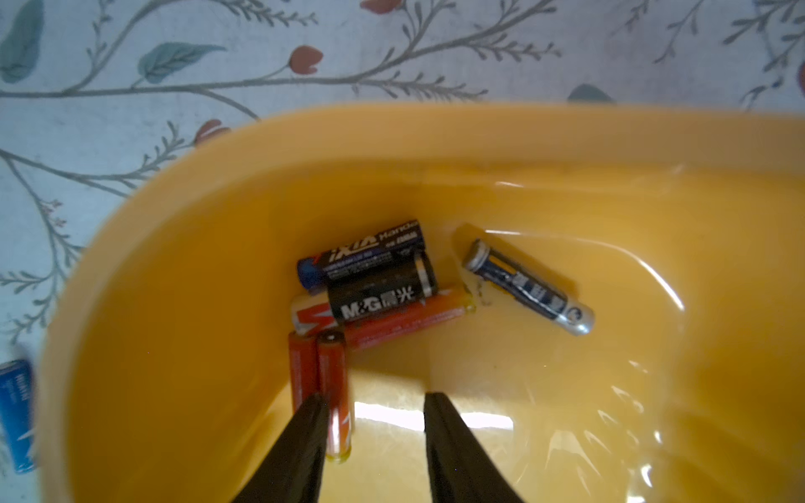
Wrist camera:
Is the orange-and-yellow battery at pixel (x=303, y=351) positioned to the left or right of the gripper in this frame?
left
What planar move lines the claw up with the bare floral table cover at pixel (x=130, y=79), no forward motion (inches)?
3.4 to the left; 3.7 up
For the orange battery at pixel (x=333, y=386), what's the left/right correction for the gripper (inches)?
0.7 to the left
